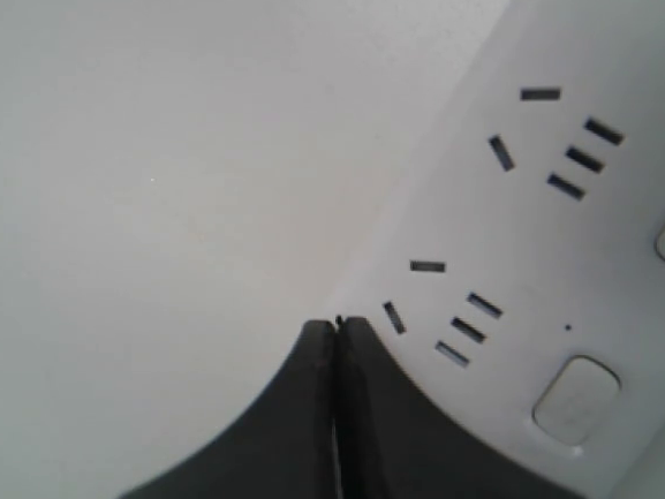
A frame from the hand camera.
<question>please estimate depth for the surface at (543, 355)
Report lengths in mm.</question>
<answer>101 millimetres</answer>
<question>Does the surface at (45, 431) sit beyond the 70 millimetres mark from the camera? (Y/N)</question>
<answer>Y</answer>
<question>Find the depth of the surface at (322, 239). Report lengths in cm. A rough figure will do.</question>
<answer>14 centimetres</answer>
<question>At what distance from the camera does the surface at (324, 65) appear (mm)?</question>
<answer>138 millimetres</answer>
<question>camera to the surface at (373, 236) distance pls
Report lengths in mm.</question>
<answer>139 millimetres</answer>
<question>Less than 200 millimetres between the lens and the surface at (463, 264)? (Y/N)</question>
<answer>Y</answer>
